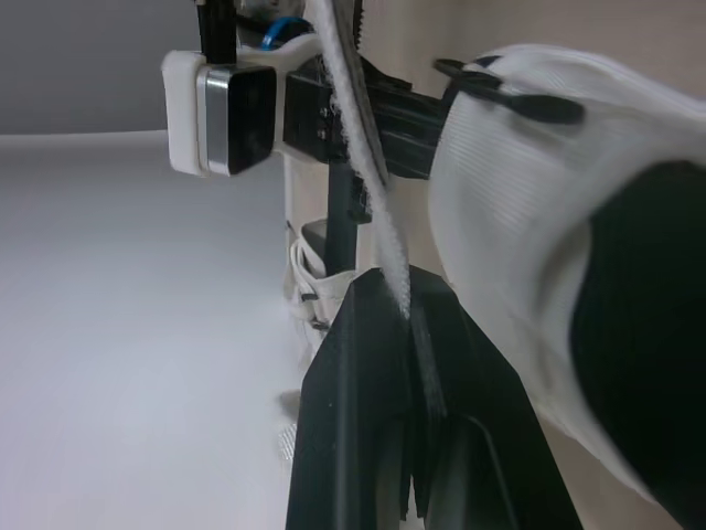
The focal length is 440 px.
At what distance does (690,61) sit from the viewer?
0.371ft

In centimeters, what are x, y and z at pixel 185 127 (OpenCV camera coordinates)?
(-6.7, -5.4, 17.2)

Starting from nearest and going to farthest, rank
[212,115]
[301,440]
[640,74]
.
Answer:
[301,440]
[640,74]
[212,115]

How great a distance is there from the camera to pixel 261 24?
24.1 cm

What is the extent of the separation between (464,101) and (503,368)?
0.333ft

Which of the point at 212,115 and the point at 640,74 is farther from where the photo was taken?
the point at 212,115

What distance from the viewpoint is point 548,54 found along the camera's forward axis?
14.0cm

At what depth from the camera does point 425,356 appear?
0.210 ft

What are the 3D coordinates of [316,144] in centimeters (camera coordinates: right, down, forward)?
(-1.8, -5.6, 20.6)

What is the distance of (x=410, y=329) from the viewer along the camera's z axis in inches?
2.72

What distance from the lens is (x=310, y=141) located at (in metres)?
0.207

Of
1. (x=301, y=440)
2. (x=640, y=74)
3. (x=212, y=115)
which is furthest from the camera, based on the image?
(x=212, y=115)

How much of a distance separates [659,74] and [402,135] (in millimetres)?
87

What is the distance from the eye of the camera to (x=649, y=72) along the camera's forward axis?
123 millimetres

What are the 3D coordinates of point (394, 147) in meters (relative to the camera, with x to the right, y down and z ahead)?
(0.017, -0.048, 0.183)

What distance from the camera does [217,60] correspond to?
169mm

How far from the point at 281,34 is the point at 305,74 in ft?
0.167

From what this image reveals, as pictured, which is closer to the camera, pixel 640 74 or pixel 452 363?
pixel 452 363

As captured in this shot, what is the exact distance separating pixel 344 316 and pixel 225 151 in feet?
0.409

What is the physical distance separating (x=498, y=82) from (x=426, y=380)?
105 mm

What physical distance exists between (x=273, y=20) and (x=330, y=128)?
0.093m

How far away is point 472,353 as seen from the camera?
0.212ft

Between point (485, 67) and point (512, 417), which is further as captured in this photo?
point (485, 67)
